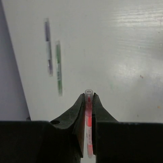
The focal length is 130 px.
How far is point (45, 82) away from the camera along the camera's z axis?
17.32 inches

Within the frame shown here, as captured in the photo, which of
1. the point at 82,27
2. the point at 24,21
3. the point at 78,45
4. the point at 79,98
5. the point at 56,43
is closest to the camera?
the point at 79,98

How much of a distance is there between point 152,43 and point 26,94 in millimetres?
547

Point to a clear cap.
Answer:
(89, 92)

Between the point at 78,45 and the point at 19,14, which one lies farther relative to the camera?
the point at 19,14

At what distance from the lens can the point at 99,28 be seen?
9.23 inches

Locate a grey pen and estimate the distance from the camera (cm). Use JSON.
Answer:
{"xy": [47, 47], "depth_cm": 36.7}

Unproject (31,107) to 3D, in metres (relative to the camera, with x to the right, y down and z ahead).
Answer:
(-0.217, 0.112, 0.604)

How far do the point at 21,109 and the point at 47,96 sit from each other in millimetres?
269

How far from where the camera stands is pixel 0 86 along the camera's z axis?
569 millimetres

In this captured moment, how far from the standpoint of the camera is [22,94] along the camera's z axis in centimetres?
64.1

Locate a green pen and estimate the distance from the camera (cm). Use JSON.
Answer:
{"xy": [59, 68], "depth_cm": 36.1}

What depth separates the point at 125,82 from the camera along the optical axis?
0.233 metres

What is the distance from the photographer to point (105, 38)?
0.763ft

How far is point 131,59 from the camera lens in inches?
8.30

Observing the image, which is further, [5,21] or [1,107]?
[1,107]

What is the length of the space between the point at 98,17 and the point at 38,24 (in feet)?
0.647

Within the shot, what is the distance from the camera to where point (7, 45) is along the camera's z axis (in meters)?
0.549

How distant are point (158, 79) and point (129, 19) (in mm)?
101

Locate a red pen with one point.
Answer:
(89, 117)

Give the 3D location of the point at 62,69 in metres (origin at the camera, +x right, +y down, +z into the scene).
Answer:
(-0.049, -0.031, 0.352)
